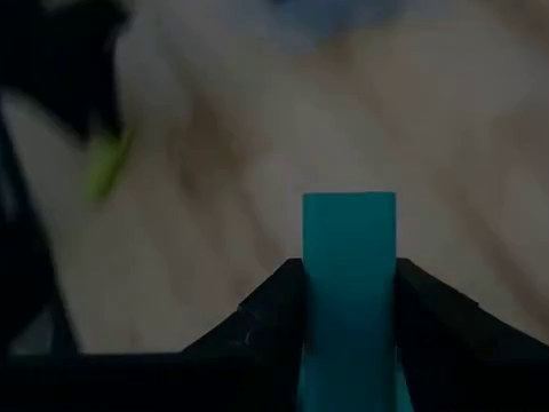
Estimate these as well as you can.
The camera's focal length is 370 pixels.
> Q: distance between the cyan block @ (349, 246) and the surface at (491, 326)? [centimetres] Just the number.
3.5
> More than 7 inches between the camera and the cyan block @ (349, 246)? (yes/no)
no
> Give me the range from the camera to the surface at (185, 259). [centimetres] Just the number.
32.6
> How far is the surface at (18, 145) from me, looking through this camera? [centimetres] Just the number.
43.3
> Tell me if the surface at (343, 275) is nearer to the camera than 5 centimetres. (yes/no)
no
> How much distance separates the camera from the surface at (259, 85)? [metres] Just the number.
0.336
